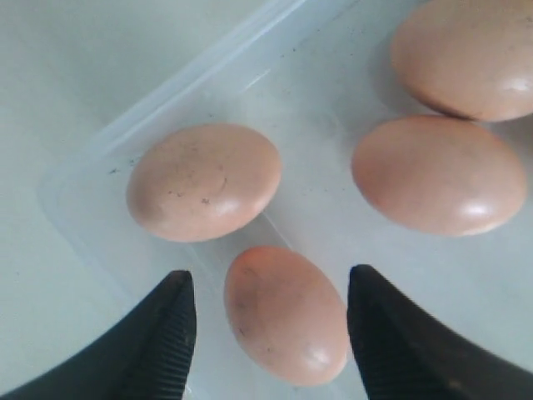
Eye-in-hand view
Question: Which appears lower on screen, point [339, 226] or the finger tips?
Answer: The finger tips are lower in the image.

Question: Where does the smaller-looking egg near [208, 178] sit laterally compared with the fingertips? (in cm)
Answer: Roughly 2.0 cm left for the smaller-looking egg near [208, 178].

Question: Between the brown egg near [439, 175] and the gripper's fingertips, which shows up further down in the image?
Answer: The gripper's fingertips are further down in the image.

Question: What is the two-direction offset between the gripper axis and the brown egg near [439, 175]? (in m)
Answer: To line the gripper up with the brown egg near [439, 175] in its own frame, it should move 0.055 m right and 0.029 m up.

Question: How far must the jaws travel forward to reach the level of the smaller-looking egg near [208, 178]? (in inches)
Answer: The smaller-looking egg near [208, 178] is 1.1 in ahead.

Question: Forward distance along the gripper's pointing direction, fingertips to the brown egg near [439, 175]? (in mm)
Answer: 26 mm ahead.

